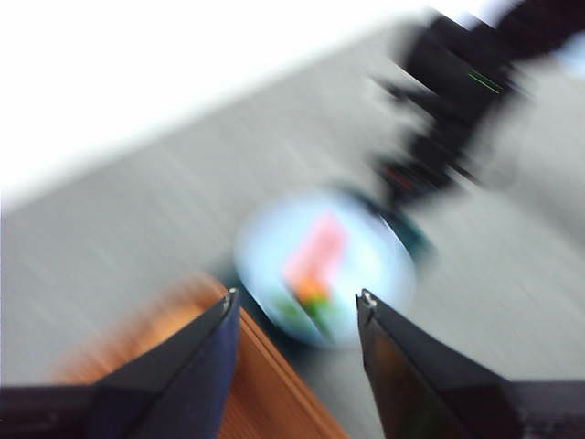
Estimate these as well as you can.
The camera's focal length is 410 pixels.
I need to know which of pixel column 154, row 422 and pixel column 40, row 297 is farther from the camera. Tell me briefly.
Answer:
My answer is pixel column 40, row 297.
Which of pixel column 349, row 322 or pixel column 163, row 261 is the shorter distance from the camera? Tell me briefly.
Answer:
Pretty sure it's pixel column 349, row 322.
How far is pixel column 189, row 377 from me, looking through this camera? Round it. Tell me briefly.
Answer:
The camera is 9 cm from pixel column 189, row 377.
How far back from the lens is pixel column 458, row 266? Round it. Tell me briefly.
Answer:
54 cm, roughly.
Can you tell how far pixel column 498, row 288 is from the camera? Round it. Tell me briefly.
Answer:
Its depth is about 51 cm.
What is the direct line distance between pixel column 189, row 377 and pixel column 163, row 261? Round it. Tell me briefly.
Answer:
It comes to 52 cm.
